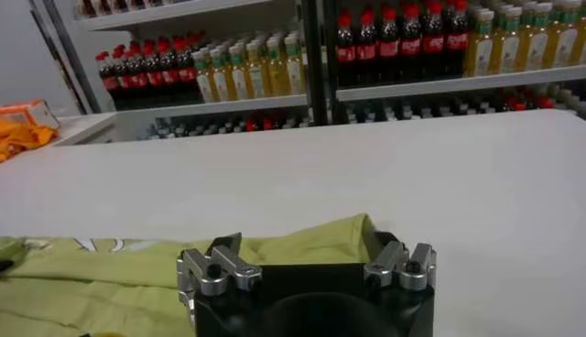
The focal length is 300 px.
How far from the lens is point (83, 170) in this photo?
63.0 cm

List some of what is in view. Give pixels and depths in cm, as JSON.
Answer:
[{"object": "crumpled yellow-green cotton T-shirt", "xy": [120, 276], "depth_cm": 33.7}, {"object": "white worktop", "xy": [366, 175], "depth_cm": 46.1}]

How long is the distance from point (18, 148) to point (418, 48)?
121.9cm

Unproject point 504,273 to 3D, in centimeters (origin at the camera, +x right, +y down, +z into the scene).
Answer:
(19.8, 9.6, 28.5)

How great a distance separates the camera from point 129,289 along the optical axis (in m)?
0.323

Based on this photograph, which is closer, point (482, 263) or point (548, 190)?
point (482, 263)

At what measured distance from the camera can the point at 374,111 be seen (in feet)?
4.160

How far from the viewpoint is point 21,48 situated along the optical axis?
1.884 m

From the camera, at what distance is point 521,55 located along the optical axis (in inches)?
37.53

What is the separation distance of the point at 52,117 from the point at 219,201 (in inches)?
33.77

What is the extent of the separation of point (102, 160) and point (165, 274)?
449 mm

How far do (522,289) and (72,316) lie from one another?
428mm

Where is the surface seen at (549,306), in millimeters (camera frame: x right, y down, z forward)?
(212, 112, 252)

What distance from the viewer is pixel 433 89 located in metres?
1.023

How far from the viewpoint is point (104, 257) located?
36.4cm

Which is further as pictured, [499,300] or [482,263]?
[482,263]

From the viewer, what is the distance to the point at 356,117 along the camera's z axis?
1.274 m

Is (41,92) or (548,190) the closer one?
(548,190)
